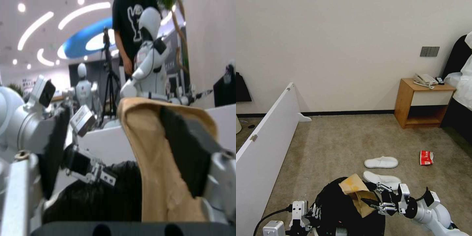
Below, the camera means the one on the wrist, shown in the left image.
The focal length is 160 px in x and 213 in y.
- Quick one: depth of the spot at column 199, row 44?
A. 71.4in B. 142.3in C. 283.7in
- A
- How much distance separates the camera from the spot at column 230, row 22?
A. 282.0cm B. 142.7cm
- B
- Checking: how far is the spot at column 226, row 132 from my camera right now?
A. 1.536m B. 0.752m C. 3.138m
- B
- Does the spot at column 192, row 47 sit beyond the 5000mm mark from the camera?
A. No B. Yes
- A
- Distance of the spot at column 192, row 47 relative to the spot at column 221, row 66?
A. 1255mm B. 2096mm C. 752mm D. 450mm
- D
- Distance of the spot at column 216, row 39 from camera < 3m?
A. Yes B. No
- A
